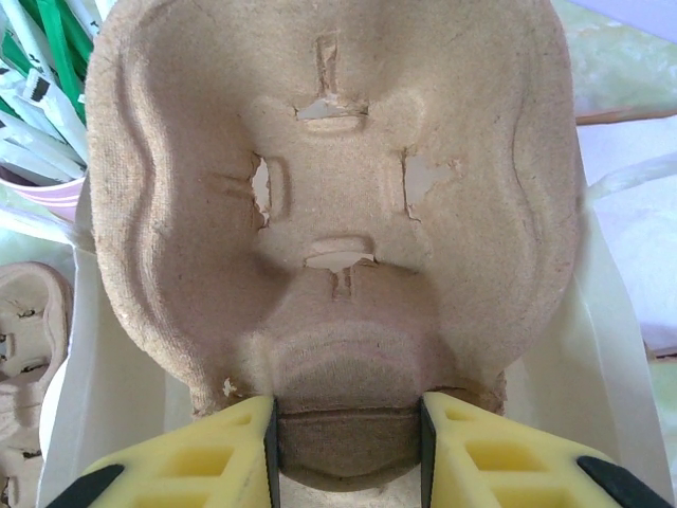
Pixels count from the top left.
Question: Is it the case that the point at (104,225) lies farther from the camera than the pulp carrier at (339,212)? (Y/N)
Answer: N.

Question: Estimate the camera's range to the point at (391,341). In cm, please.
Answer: 9.0cm.

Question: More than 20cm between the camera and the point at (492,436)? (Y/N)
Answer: N.

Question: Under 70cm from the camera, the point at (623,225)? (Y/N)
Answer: Y.

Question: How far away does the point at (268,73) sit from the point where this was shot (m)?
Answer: 0.107m.

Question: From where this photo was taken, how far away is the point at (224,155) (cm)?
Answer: 10.8cm.

